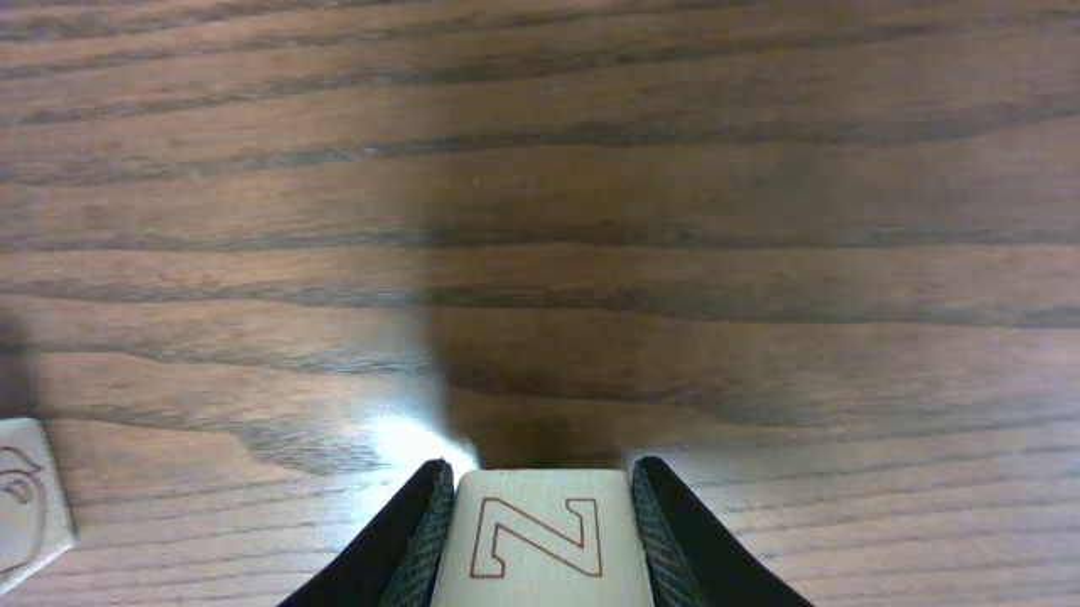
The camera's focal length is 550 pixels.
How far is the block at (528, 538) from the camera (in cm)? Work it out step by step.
True span ≈ 2.9 cm
Opposite edges: (448, 538), (638, 538)
Span in the image = 638 - 448 = 190 px
Distance from the camera = focal length × true span / span in the image = 550 × 2.9 / 190 = 8.4 cm
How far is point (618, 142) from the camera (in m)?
0.096
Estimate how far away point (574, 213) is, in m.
0.099
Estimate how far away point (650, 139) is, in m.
0.096
